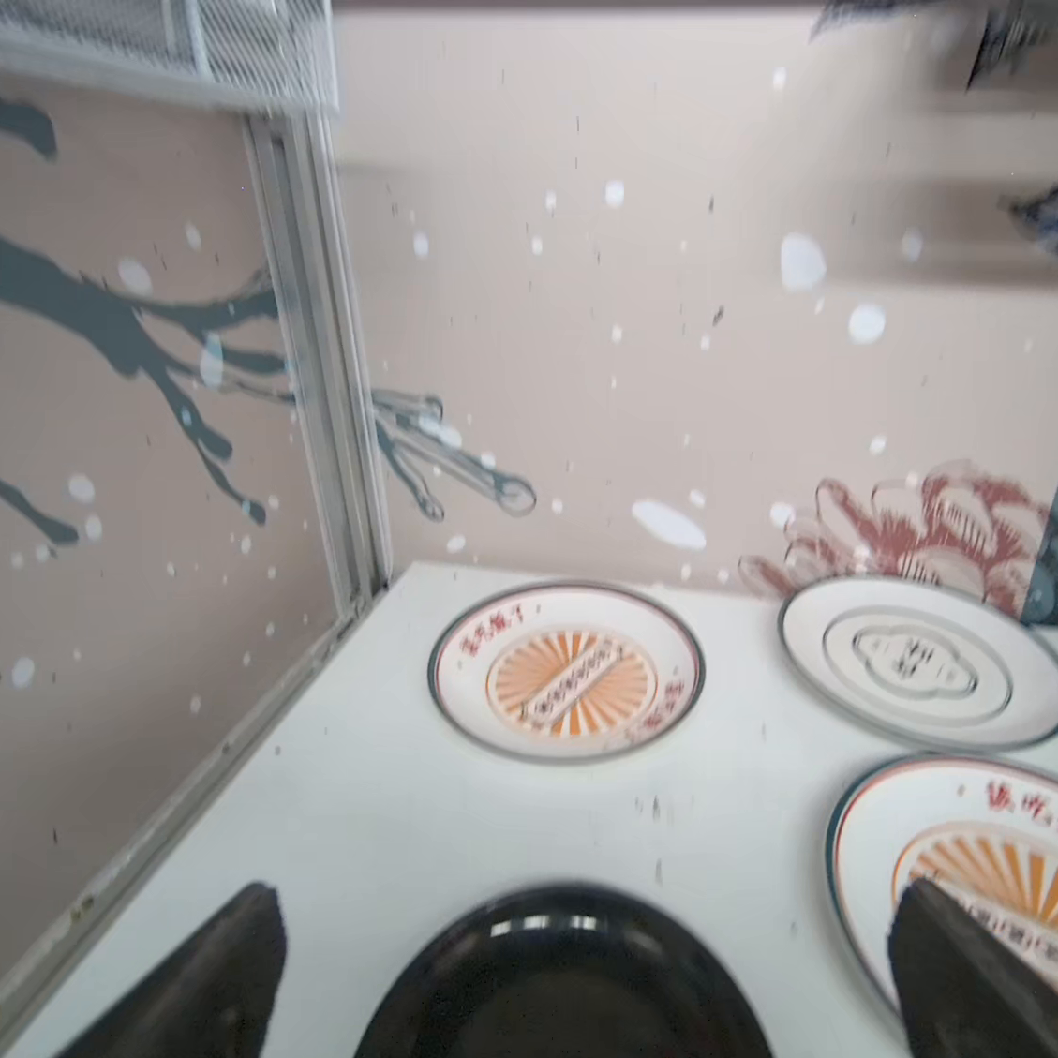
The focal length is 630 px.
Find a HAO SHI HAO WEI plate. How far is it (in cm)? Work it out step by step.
Position in the image: (564, 669)
Opposite edges: (429, 671), (703, 671)
Size in the image = 703 - 429 = 274 px
True size ≈ 17.9 cm
Depth = focal length × true size / size in the image = 630 × 17.9 / 274 = 41.2 cm
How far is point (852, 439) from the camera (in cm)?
47.4
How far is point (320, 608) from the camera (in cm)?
54.2
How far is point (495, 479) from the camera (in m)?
0.536
